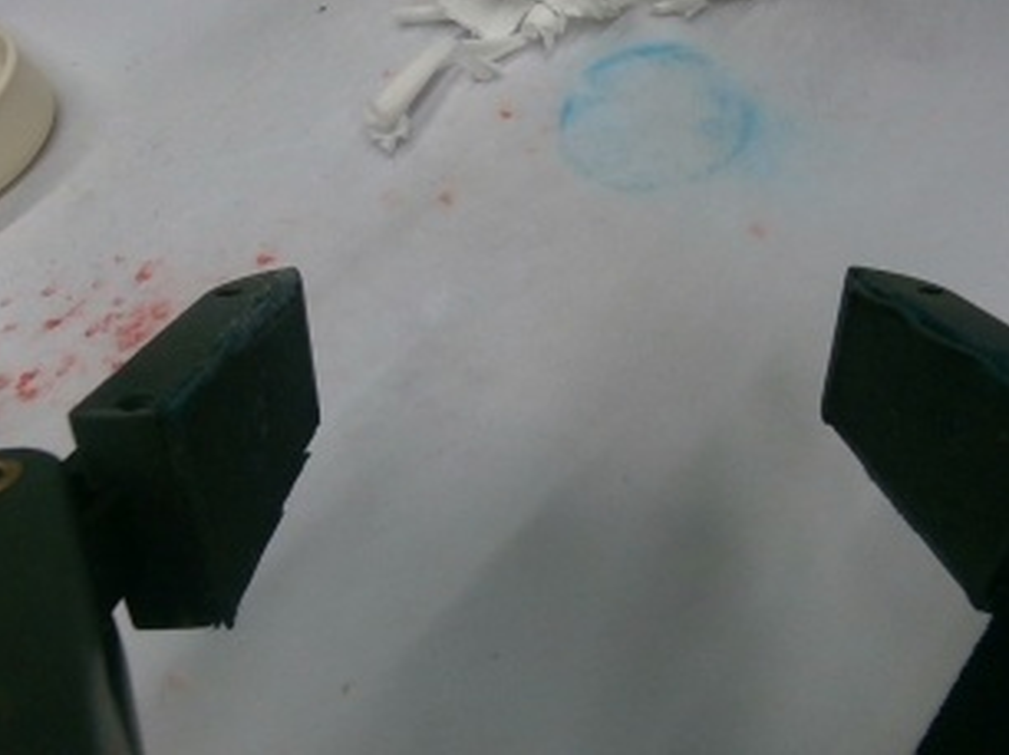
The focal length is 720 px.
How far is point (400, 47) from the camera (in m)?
0.20
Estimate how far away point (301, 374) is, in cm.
10.5
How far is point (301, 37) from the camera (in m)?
0.21
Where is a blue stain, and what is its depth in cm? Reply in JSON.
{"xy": [664, 120], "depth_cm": 16.8}
